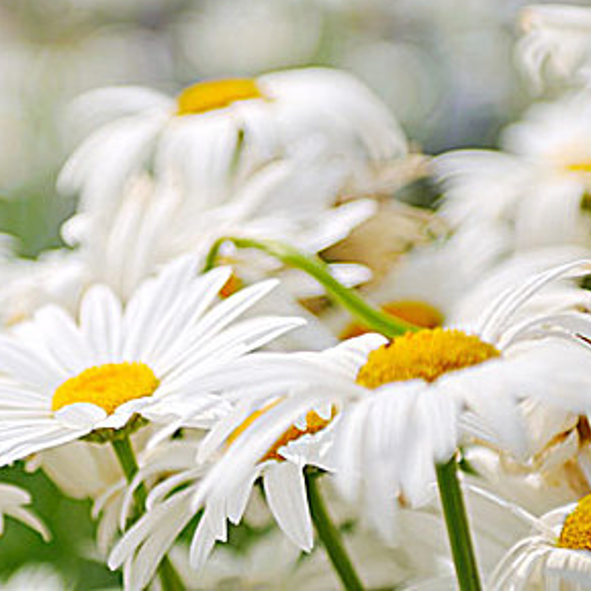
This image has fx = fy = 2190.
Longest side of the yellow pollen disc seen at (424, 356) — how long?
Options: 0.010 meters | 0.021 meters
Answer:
0.021 meters
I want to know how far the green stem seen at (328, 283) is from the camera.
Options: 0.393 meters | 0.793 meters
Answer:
0.393 meters
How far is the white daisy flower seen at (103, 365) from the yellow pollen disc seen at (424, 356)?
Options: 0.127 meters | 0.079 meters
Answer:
0.079 meters
